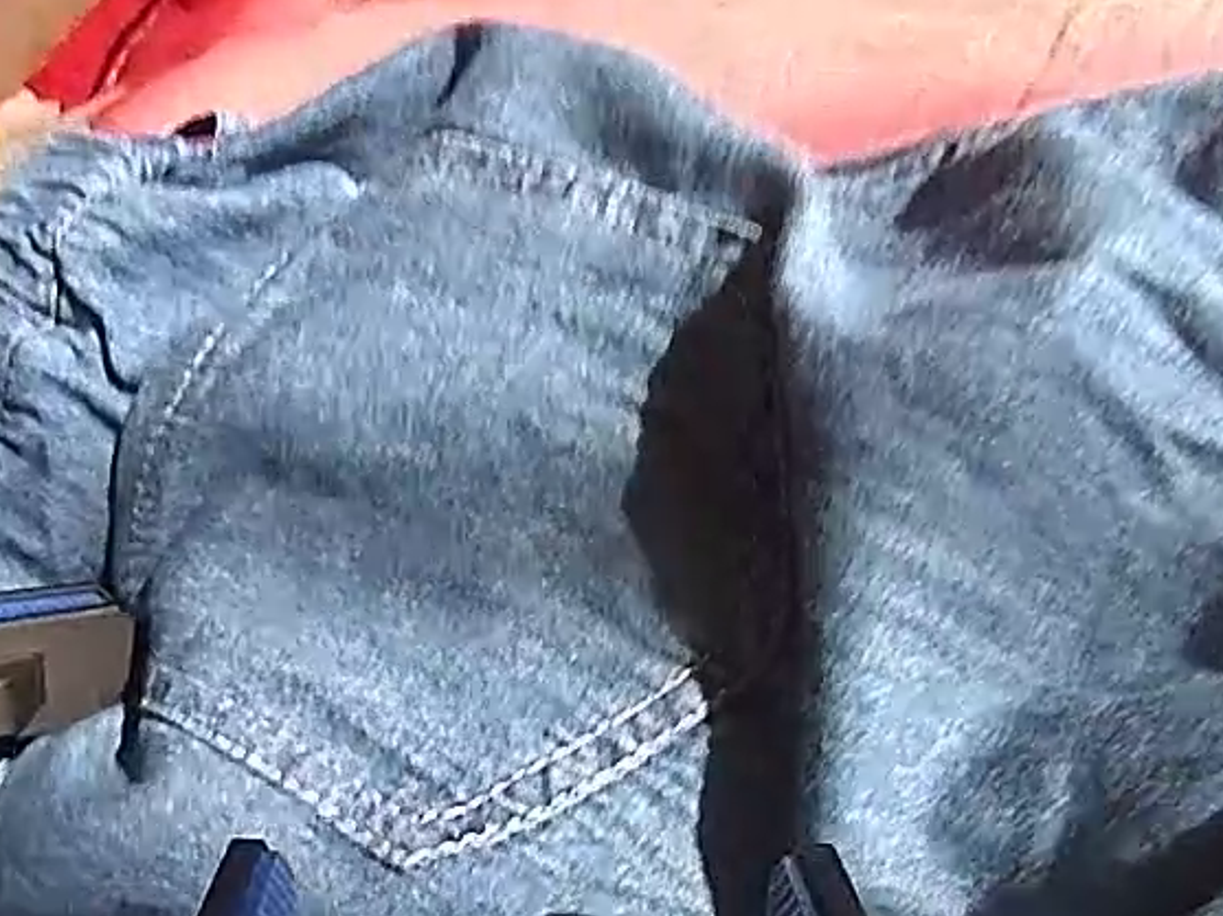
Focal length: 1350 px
<question>Report the depth value at the pocket at (451, 515). Reply in plain English.</question>
<answer>Close to 18.8 centimetres.</answer>
<question>Is the breadth of the pocket at (451, 515) smaller than 22 centimetres?</question>
<answer>yes</answer>
